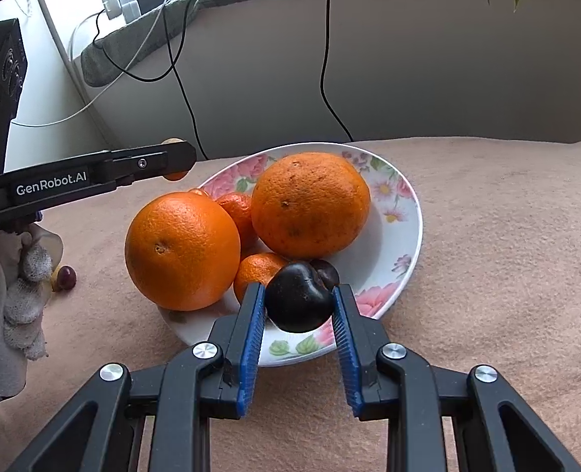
How much distance separates the camera from the dark fruit at (298, 302)? Answer: around 11.0 cm
delta depth the surface at (354, 162) vs the surface at (531, 250)? Answer: around 6.5 cm
I want to know how far the floral bowl at (403, 249) is from the camera. Answer: around 16.0 cm
